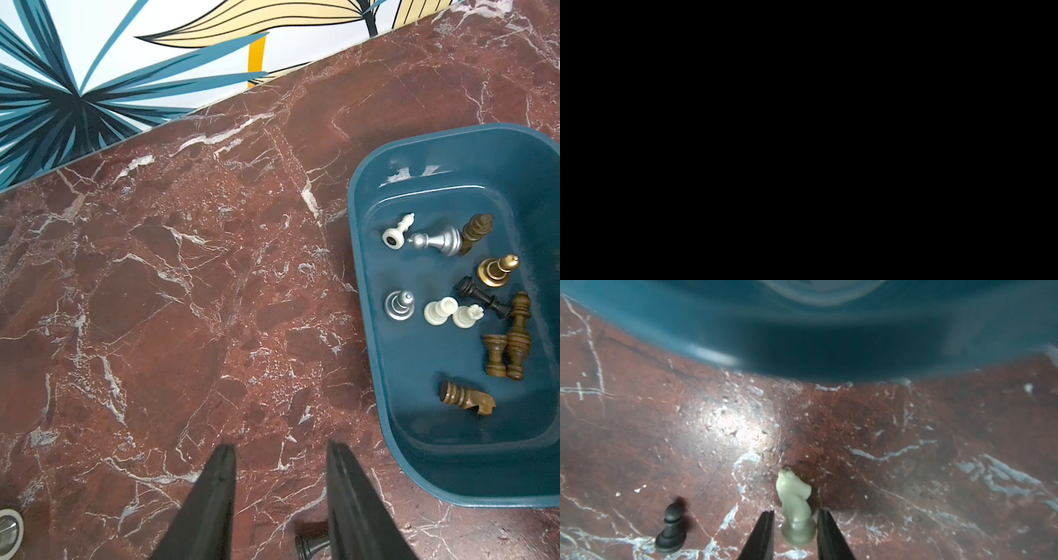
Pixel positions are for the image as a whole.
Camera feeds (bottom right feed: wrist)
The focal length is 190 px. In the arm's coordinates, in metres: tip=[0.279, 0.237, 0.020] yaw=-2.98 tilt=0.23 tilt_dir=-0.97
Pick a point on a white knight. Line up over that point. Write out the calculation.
White knight: at (796, 509)
Going straight down, the gripper lands at: (796, 516)
Gap right in the picture ≈ 0.000 m
Gap up in the picture ≈ 0.003 m
Picture right, in the arm's axes = (cos(yaw), sin(yaw)) = (cos(-2.98), sin(-2.98)) = (-0.987, -0.161)
Picture up, in the arm's axes = (-sin(yaw), cos(yaw)) = (0.161, -0.987)
Move = gap right * picture right + gap up * picture up = 0.000 * (-0.987, -0.161) + 0.003 * (0.161, -0.987) = (0.000, -0.003) m
Goal = tip + move = (0.279, 0.237) + (0.000, -0.003) = (0.279, 0.234) m
Distance to move = sqrt(0.000^2 + (-0.003)^2) = 0.003 m
Lined up before the move (within 0.02 m)? 0.003 < 0.02, so yes
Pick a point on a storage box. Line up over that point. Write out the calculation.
Storage box: at (792, 340)
Going straight down, the gripper lands at: (796, 516)
Gap right in the picture ≈ -0.003 m
Gap up in the picture ≈ 0.080 m
Picture right, in the arm's axes = (cos(yaw), sin(yaw)) = (cos(-2.98), sin(-2.98)) = (-0.987, -0.161)
Picture up, in the arm's axes = (-sin(yaw), cos(yaw)) = (0.161, -0.987)
Move = gap right * picture right + gap up * picture up = -0.003 * (-0.987, -0.161) + 0.080 * (0.161, -0.987) = (0.016, -0.078) m
Goal = tip + move = (0.279, 0.237) + (0.016, -0.078) = (0.295, 0.159) m
Distance to move = sqrt(0.016^2 + (-0.078)^2) = 0.080 m
Lined up before the move (within 0.02 m)? 0.080 >= 0.02, so no
